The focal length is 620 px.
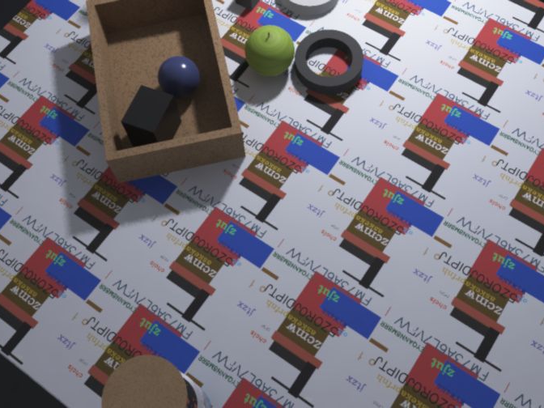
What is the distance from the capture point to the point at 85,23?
1.084m

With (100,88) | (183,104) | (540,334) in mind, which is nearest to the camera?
(540,334)

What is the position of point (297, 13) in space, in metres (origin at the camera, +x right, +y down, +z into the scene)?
(0.044, -0.330, 1.078)

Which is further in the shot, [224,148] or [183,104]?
[183,104]

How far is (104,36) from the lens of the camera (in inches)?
40.93

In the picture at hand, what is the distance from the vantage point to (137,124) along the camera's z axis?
908mm

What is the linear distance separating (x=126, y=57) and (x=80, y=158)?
19.6cm

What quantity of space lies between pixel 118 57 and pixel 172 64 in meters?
0.141

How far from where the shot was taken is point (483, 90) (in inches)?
39.64

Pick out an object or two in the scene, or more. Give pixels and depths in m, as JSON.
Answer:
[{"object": "block", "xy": [151, 117], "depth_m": 0.911}, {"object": "ball", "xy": [178, 77], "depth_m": 0.958}]

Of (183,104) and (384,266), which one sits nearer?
(384,266)

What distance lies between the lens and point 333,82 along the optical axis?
993 mm

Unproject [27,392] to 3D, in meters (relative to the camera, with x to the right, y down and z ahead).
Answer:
(-0.687, 0.529, 1.743)

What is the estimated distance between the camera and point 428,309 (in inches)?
34.21

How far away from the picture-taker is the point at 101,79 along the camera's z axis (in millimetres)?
946

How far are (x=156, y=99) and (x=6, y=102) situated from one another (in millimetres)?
286

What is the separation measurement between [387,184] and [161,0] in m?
0.479

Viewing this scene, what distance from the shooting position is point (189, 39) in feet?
3.478
